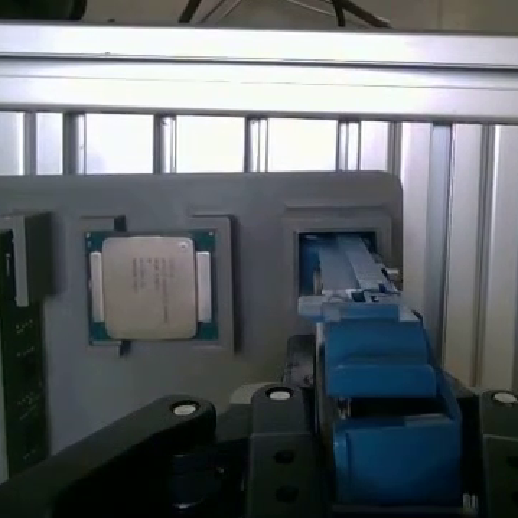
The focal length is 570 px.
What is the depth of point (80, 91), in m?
0.244
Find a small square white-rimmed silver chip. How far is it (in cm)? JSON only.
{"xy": [147, 271], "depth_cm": 22.7}
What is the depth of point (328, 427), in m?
0.107
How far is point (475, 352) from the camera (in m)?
0.249
